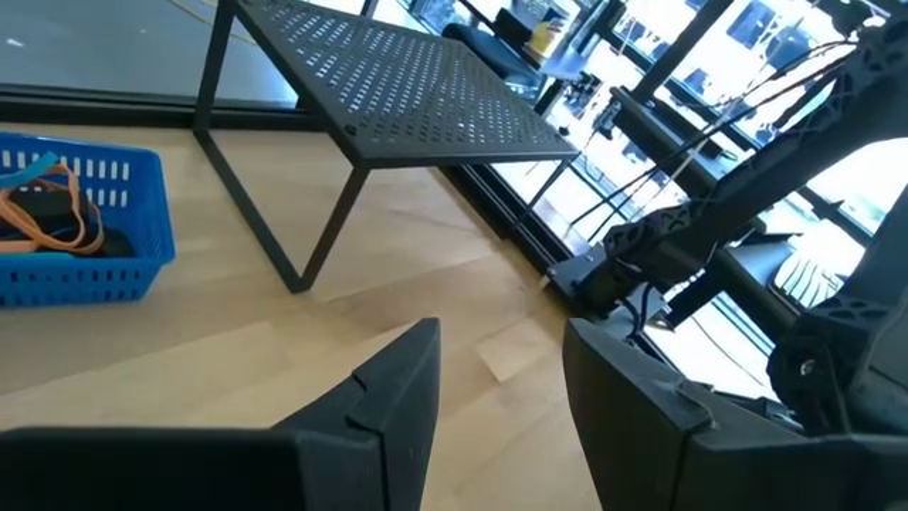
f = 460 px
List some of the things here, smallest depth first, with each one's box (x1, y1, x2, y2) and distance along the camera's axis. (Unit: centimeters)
1. orange strap: [0, 165, 104, 256], 26.2 cm
2. teal strap: [0, 152, 60, 189], 27.9 cm
3. blue plastic basket: [0, 133, 175, 307], 35.0 cm
4. black office chair: [443, 10, 543, 91], 223.7 cm

